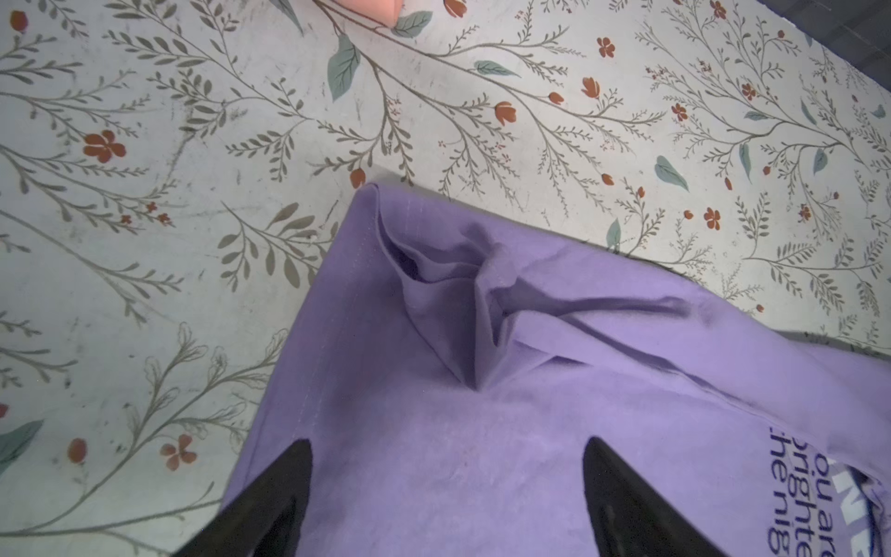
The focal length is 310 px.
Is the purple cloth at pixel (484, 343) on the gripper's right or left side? right
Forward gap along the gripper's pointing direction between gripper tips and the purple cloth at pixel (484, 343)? 2.2 inches
